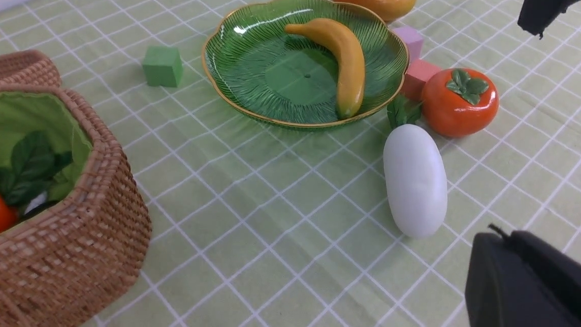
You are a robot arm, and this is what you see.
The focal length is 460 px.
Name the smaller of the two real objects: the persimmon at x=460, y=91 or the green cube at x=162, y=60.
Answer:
green cube
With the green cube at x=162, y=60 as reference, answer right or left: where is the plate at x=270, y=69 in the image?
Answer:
right
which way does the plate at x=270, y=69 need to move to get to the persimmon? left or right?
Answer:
right
